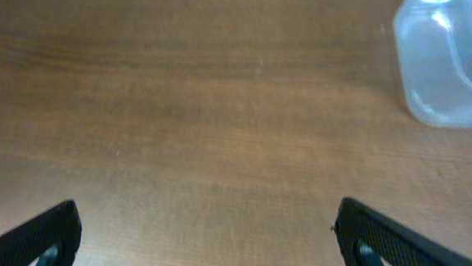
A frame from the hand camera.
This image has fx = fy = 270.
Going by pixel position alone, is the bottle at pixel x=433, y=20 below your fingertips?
No.
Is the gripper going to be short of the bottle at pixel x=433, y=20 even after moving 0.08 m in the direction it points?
Yes.
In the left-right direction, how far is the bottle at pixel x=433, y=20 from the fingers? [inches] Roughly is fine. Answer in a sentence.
Seen from the wrist camera, the bottle at pixel x=433, y=20 is offset from the fingertips by 8 in to the right.
